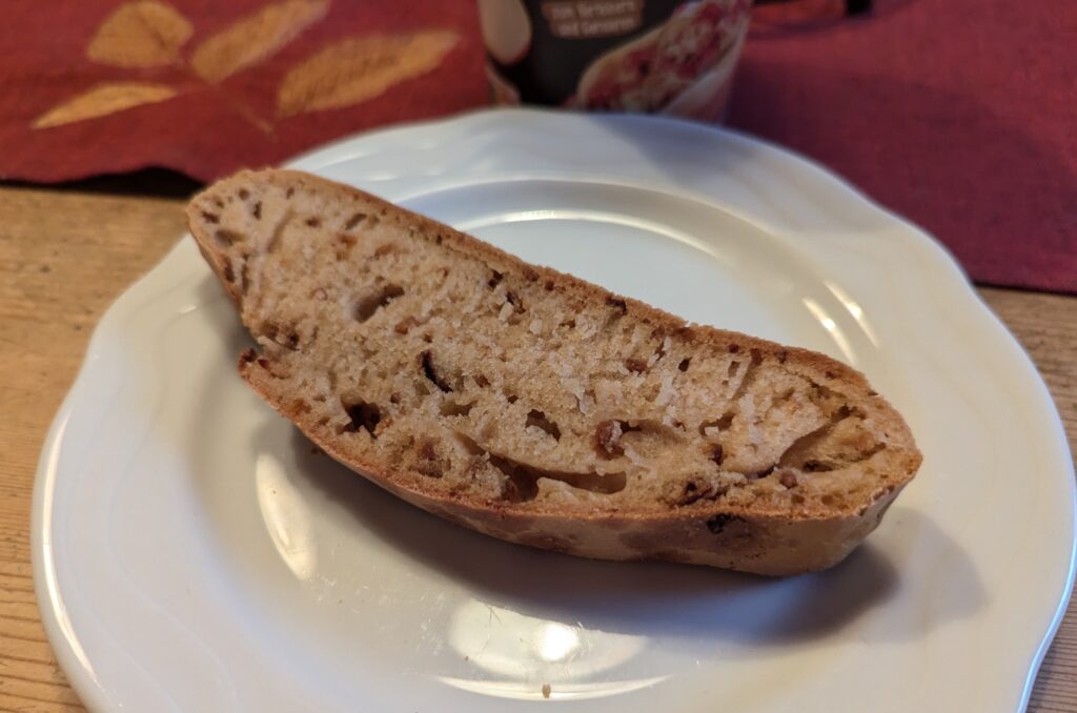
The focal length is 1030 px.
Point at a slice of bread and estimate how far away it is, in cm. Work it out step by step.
Position in the image: (544, 391)
Edge pixels: (194, 235), (878, 515)
Size in pixels = √((878 − 194)² + (515 − 235)²) = 739 px
Actual size ≈ 13.5 cm
Depth = focal length × actual size ÷ size in pixels = 1030 × 13.5 ÷ 739 = 18.8 cm
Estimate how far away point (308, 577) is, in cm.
18.7
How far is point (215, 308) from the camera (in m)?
0.22
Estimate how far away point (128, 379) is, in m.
0.20
